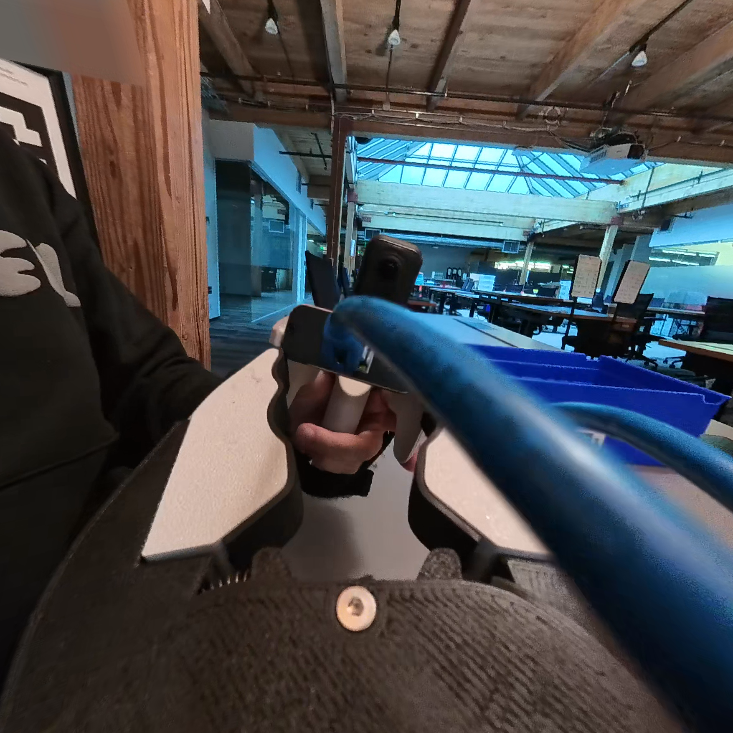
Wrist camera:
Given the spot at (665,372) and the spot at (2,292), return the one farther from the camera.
The spot at (665,372)
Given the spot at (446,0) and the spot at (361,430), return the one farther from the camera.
The spot at (446,0)
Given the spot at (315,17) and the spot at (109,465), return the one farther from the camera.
The spot at (315,17)
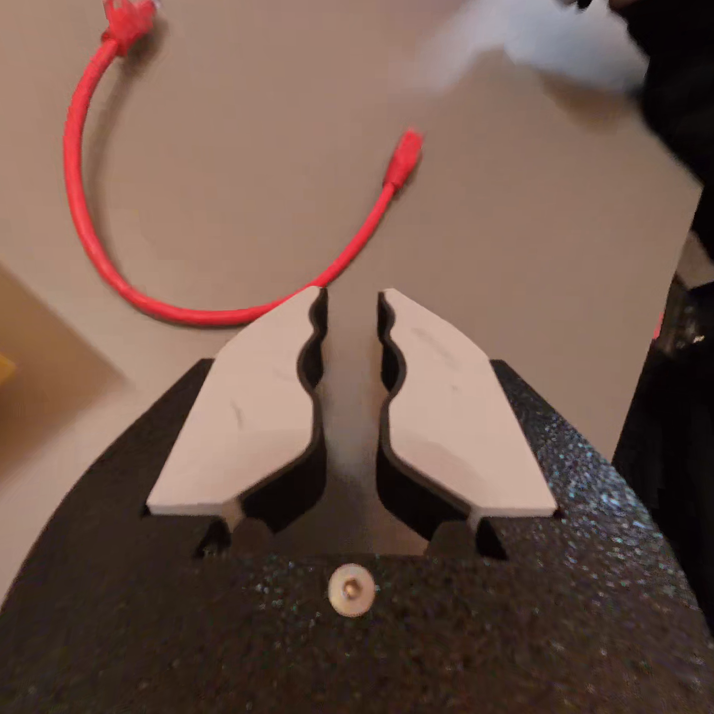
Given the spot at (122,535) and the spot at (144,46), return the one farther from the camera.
The spot at (144,46)
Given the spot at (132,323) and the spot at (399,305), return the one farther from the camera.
The spot at (132,323)
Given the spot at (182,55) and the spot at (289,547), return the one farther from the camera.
The spot at (182,55)
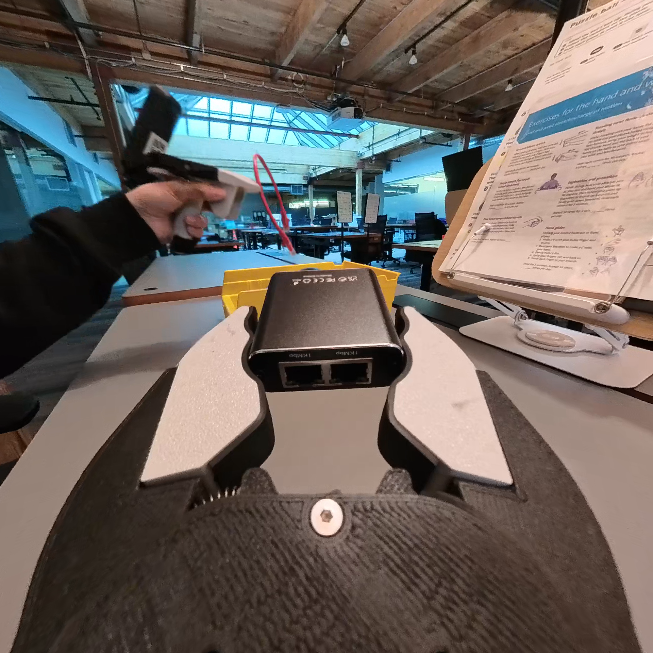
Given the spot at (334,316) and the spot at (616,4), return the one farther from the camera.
The spot at (616,4)
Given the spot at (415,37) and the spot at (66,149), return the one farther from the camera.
The spot at (66,149)
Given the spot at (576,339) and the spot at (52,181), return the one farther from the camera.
The spot at (52,181)
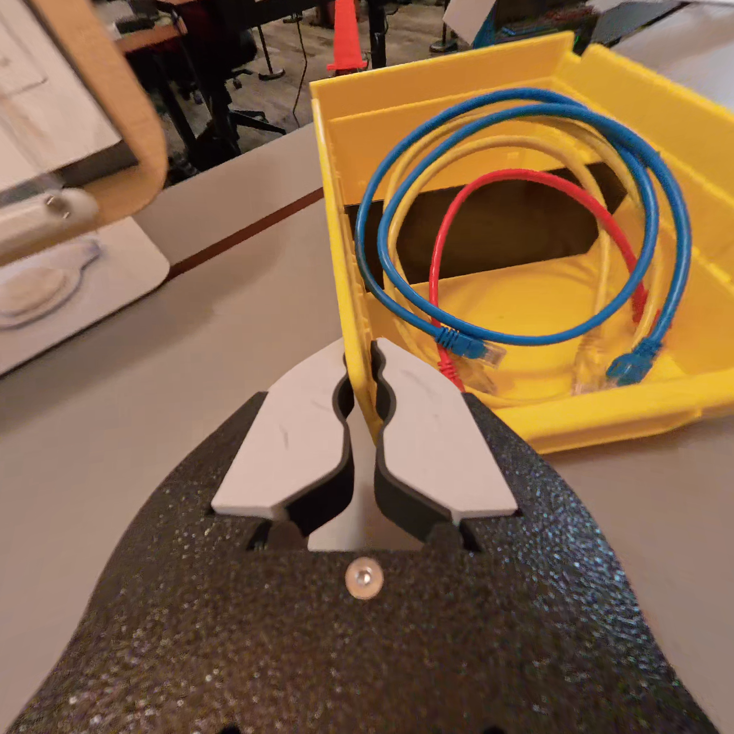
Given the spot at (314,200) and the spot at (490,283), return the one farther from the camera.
The spot at (314,200)
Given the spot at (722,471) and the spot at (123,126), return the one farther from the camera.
The spot at (123,126)
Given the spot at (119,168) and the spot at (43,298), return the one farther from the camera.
The spot at (43,298)
